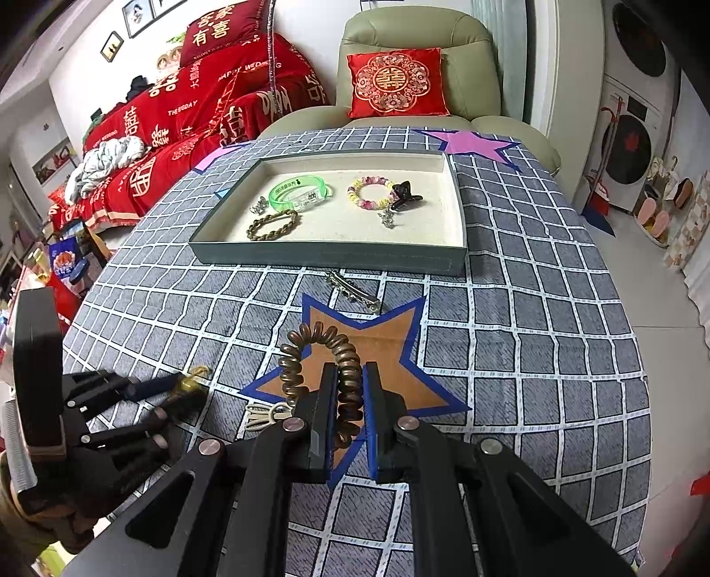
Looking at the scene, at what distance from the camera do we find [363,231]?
0.283 meters

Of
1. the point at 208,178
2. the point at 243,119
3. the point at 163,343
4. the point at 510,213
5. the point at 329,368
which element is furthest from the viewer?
the point at 243,119

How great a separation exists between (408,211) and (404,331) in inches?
6.23

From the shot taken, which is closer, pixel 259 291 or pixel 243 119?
pixel 259 291

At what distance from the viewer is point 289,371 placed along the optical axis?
0.413ft

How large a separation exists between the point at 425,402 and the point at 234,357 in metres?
0.156

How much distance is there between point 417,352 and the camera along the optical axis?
0.647 ft

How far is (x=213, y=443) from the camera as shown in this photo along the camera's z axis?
0.197 feet

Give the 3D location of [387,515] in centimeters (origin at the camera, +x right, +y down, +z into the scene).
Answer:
(2.5, 13.2, 13.1)

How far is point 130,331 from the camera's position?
0.819ft

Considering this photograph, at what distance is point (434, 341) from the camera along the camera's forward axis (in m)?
0.198

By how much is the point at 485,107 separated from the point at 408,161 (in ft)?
3.196

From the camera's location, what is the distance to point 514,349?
18.5cm

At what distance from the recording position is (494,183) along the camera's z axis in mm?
331

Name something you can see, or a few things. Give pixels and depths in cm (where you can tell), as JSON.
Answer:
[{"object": "braided bracelet", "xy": [273, 224]}, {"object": "green bangle", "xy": [297, 195]}, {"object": "silver hair clip", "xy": [353, 289], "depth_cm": 23.6}, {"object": "bead bracelet", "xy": [368, 195]}, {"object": "brown spiral hair tie", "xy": [311, 355]}, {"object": "grey tray", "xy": [329, 260], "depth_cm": 25.0}]

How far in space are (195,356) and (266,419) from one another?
0.099 meters

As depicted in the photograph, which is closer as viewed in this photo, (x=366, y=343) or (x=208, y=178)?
(x=366, y=343)

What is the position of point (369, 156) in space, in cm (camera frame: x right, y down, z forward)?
(3.1, -21.2, 35.5)
